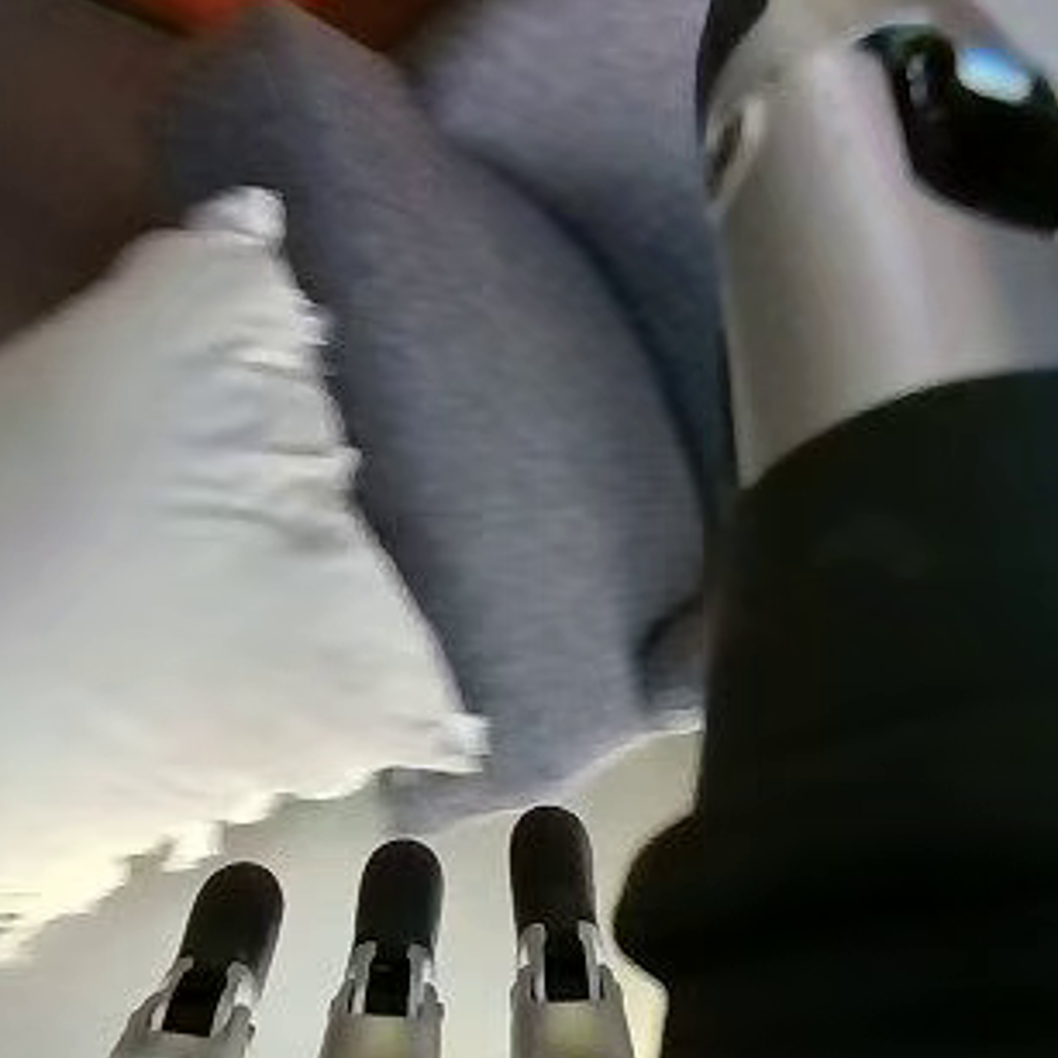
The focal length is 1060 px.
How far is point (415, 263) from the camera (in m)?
0.703
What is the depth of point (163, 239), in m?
0.644
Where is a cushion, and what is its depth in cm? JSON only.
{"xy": [105, 566], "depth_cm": 61.7}
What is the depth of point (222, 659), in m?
0.619
